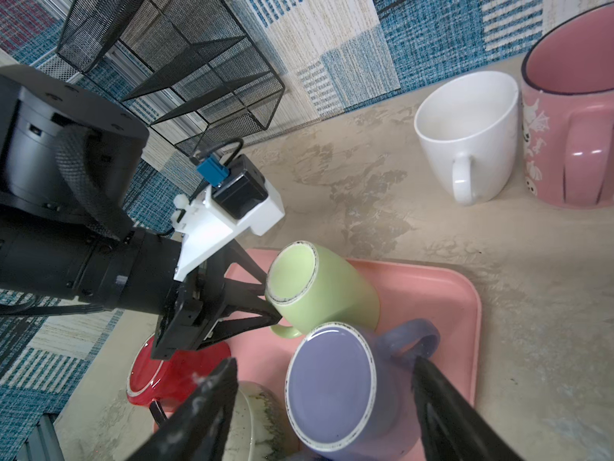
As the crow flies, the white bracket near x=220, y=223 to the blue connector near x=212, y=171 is 3.5 cm.
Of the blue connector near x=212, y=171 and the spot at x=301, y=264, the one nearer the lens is the blue connector near x=212, y=171.
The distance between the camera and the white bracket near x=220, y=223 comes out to 19.2 cm.
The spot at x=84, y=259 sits 18.0 cm from the camera.
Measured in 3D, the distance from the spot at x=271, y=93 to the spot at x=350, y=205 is 36.6 cm.
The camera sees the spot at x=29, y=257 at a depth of 16.4 cm.
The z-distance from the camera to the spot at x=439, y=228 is 28.2 cm.
